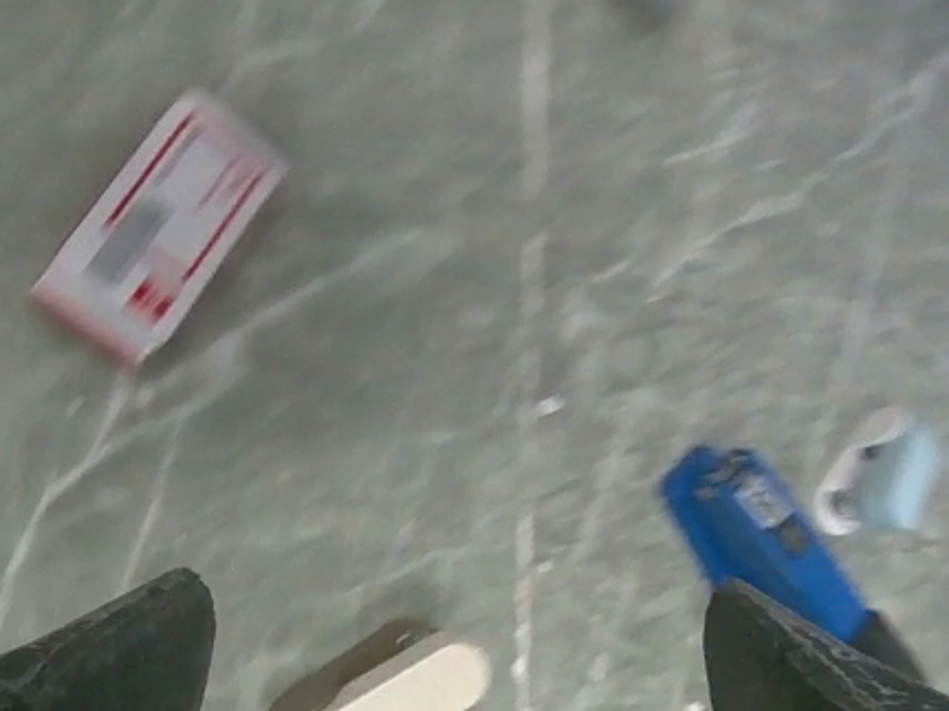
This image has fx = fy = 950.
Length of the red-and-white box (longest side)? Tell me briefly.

Lengthwise, the red-and-white box comes in at around 7.9 centimeters.

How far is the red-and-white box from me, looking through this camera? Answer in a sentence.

The photo places the red-and-white box at a depth of 26.6 centimeters.

